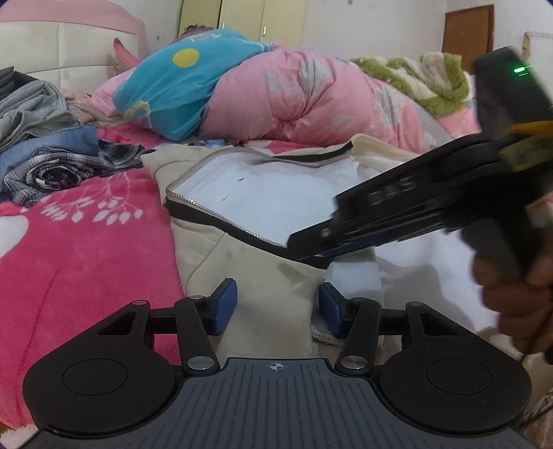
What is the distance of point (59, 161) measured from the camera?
0.786ft

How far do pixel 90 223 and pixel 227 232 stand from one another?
5.62 inches

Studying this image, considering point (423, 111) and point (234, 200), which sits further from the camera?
point (423, 111)

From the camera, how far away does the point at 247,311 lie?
13.8 centimetres

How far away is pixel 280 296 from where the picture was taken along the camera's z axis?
0.483ft

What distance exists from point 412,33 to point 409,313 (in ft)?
10.041

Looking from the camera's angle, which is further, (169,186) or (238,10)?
(238,10)

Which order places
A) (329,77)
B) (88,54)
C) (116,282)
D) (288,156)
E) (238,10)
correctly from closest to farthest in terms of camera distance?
(116,282) → (288,156) → (329,77) → (88,54) → (238,10)

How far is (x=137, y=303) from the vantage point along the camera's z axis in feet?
0.301

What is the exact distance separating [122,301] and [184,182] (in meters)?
0.144

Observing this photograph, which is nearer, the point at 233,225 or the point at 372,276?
the point at 372,276

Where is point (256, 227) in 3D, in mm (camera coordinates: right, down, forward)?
(-18, -1, 217)

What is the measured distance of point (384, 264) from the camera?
0.652 feet

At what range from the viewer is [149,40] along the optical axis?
1242 mm

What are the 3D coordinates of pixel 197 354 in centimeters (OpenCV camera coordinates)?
(-2.3, 3.7, 6.6)

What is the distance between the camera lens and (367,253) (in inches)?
7.27

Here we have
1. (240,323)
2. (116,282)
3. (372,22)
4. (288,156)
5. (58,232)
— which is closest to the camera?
(240,323)

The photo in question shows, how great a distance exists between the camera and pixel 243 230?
206mm

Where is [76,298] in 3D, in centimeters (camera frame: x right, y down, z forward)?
(-13.3, 4.7, 12.9)

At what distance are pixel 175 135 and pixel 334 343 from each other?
0.460 meters

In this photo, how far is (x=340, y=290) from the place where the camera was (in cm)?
15.6

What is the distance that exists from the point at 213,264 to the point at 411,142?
56.1 centimetres

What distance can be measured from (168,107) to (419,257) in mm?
471
